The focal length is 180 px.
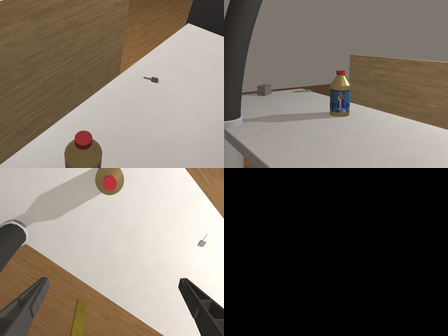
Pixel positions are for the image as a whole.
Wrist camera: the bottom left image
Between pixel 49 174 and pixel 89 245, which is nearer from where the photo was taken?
pixel 49 174

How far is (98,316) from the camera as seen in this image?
1.995 m

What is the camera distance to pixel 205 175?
1.261m

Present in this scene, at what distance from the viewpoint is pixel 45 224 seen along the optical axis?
1.904 ft

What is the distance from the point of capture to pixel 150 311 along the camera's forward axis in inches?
31.41

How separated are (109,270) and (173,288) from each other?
282mm

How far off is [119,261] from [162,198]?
0.853 ft

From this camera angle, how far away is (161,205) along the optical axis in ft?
1.822

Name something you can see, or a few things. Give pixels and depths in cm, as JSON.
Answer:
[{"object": "bottle", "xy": [109, 180], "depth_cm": 37.4}, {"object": "key", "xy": [203, 241], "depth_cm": 61.9}]

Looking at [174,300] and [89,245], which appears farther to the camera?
[174,300]

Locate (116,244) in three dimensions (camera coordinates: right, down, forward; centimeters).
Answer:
(1.5, -2.7, 62.2)

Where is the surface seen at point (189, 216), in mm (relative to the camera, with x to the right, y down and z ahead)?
(252, -114, 575)

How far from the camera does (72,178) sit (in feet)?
1.675

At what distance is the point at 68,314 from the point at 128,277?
150.9cm

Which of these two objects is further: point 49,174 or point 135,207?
point 135,207

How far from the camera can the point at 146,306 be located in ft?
2.565

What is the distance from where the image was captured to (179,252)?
2.108 feet

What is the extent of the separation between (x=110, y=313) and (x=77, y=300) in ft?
1.324
